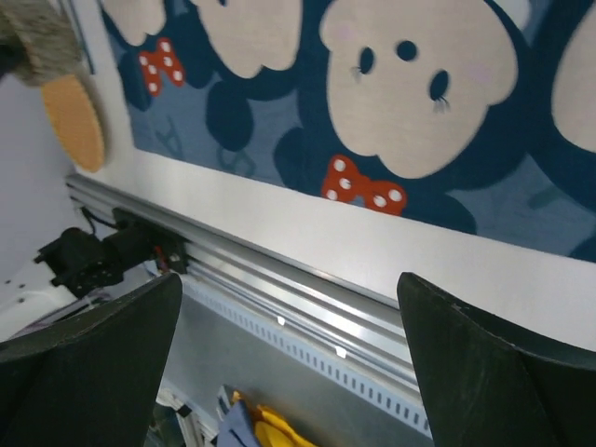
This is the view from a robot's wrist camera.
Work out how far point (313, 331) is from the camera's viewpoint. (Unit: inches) about 17.1 inches
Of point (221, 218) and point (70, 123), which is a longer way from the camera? point (70, 123)
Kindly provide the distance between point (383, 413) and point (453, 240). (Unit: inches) about 9.7 inches
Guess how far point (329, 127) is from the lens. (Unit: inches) about 11.9 inches
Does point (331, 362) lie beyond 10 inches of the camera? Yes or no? yes
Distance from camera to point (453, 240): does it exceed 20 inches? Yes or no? no
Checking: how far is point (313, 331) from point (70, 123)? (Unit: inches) about 20.7 inches
